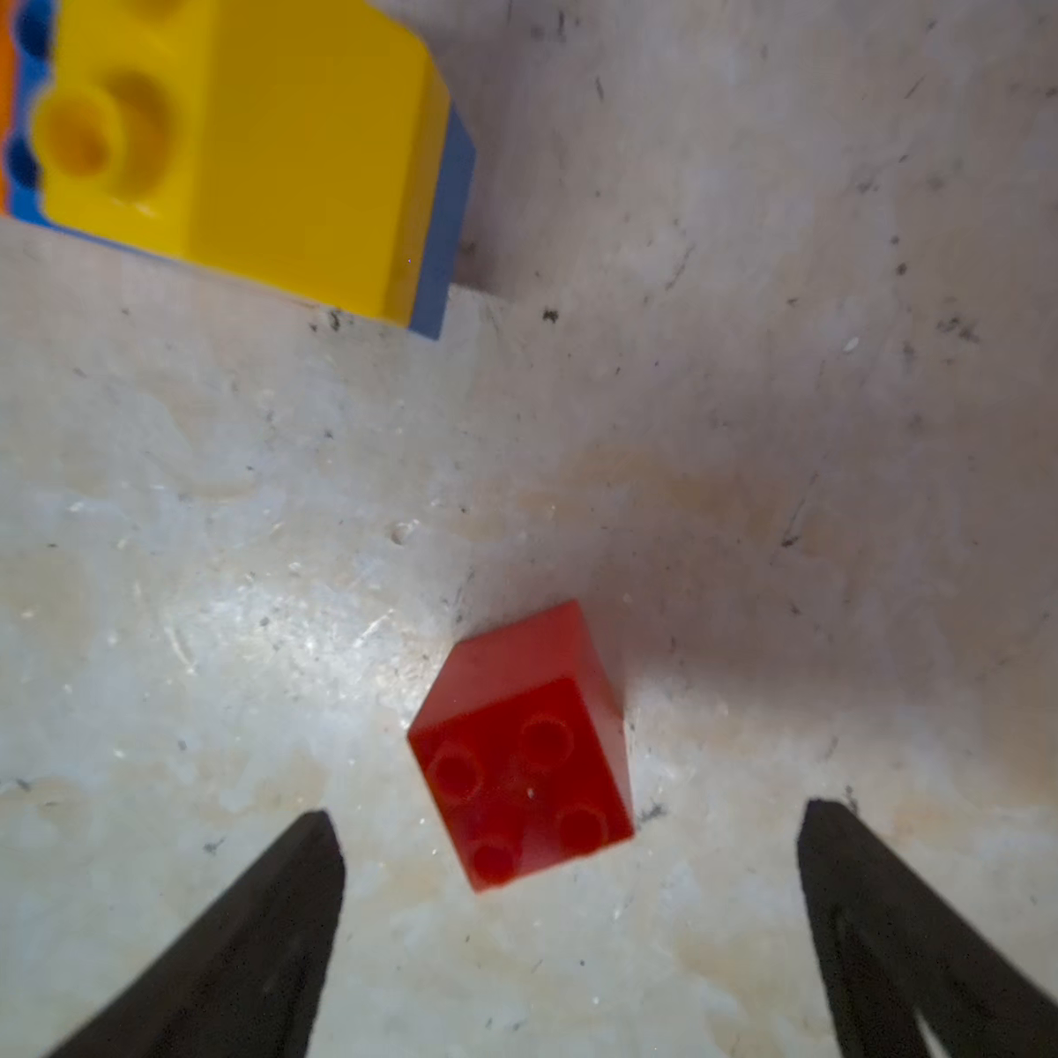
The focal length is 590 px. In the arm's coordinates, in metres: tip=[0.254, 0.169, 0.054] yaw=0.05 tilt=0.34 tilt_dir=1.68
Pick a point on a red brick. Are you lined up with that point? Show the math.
Red brick: at (522, 746)
Spot straight below the gripper: (569, 831)
Error right in the image: about -0.008 m
Error up in the image: about 0.014 m
Image right, in the arm's axes = (cos(yaw), sin(yaw)) = (cos(0.05), sin(0.05)) = (0.999, 0.050)
Image up, in the arm's axes = (-sin(yaw), cos(yaw)) = (-0.050, 0.999)
Move = error right * image right + error up * image up = -0.008 * (0.999, 0.050) + 0.014 * (-0.050, 0.999) = (-0.009, 0.014) m
Target = tip + move = (0.254, 0.169) + (-0.009, 0.014) = (0.245, 0.183) m
Length of the move = sqrt((-0.009)^2 + 0.014^2) = 0.017 m
Lined up (within 0.02 m)? 0.017 < 0.02, so yes
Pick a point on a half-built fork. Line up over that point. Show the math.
Half-built fork: at (226, 139)
Spot straight below the gripper: (569, 831)
Error right in the image: about -0.037 m
Error up in the image: about 0.091 m
Image right, in the arm's axes = (cos(yaw), sin(yaw)) = (cos(0.05), sin(0.05)) = (0.999, 0.050)
Image up, in the arm's axes = (-sin(yaw), cos(yaw)) = (-0.050, 0.999)
Move = error right * image right + error up * image up = -0.037 * (0.999, 0.050) + 0.091 * (-0.050, 0.999) = (-0.042, 0.089) m
Target = tip + move = (0.254, 0.169) + (-0.042, 0.089) = (0.212, 0.258) m
Length of the move = sqrt((-0.042)^2 + 0.089^2) = 0.098 m
Already lined up (within 0.02 m)? 0.098 >= 0.02, so no
